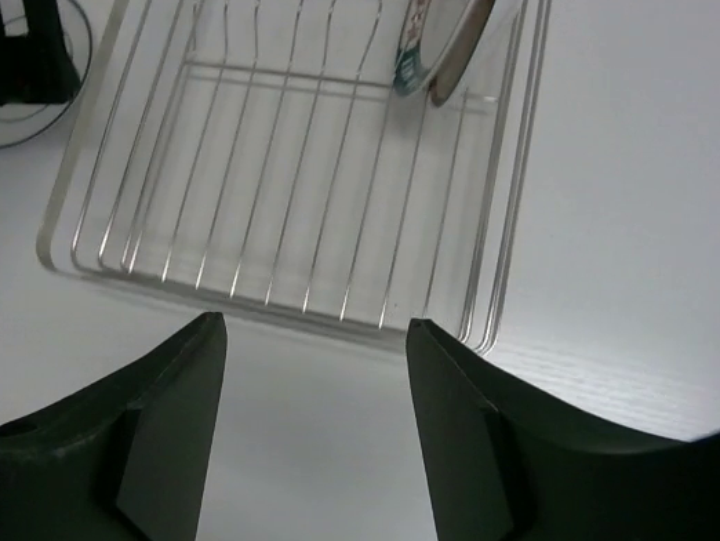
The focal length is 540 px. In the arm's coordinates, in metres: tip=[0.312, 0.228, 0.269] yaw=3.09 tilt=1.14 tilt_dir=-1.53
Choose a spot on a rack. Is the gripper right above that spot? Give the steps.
Rack: pixel (248, 170)
Spot straight below the gripper: (388, 379)
Error right in the picture ≈ -0.110 m
Error up in the picture ≈ 0.176 m
Picture right, in the arm's axes = (cos(yaw), sin(yaw)) = (cos(3.09), sin(3.09)) = (-0.999, 0.052)
Picture up, in the arm's axes = (-sin(yaw), cos(yaw)) = (-0.052, -0.999)
Move = error right × picture right + error up × picture up = -0.110 × (-0.999, 0.052) + 0.176 × (-0.052, -0.999) = (0.101, -0.182) m
New position = tip + move = (0.312, 0.228) + (0.101, -0.182) = (0.413, 0.046) m
Length of the move = √(0.101² + (-0.182)²) = 0.208 m
Lined up (within 0.02 m)? 0.208 ≥ 0.02, so no
